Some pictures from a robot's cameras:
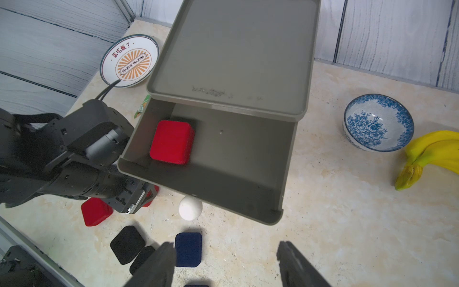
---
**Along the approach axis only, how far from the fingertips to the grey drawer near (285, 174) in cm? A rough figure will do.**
7 cm

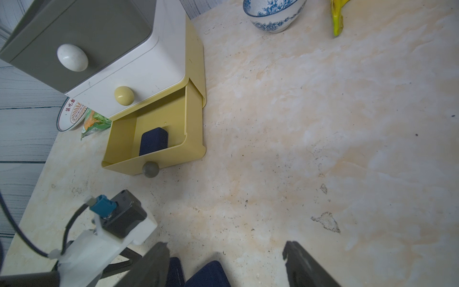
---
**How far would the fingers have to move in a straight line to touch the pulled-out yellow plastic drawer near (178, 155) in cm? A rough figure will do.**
20 cm

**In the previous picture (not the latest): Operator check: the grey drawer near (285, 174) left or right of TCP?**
right

